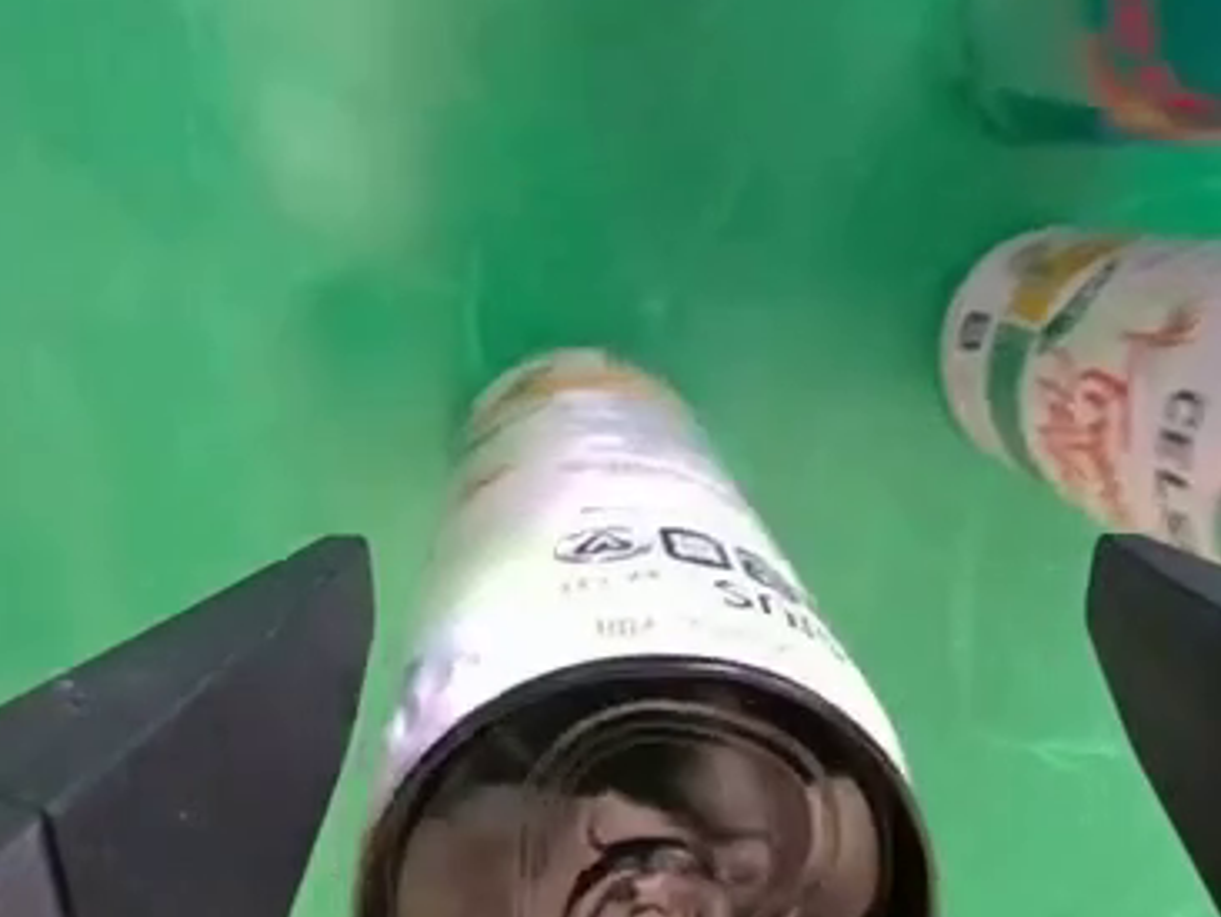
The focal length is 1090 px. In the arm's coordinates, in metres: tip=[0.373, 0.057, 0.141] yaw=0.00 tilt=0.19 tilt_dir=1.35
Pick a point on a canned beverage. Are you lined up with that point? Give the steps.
Canned beverage: pixel (648, 835)
Where the gripper would land: (762, 598)
Offset right in the image ≈ -0.012 m
Offset up in the image ≈ -0.018 m
Image right, in the arm's axes = (cos(yaw), sin(yaw)) = (cos(0.00), sin(0.00)) = (1.000, 0.000)
Image up, in the arm's axes = (-sin(yaw), cos(yaw)) = (0.000, 1.000)
Move = offset right * image right + offset up * image up = -0.012 * (1.000, 0.000) + (-0.018) * (0.000, 1.000) = (-0.012, -0.018) m
New position = tip + move = (0.373, 0.057) + (-0.012, -0.018) = (0.361, 0.039) m
Length of the move = sqrt((-0.012)^2 + (-0.018)^2) = 0.022 m
Lined up (within 0.02 m)? 0.022 >= 0.02, so no
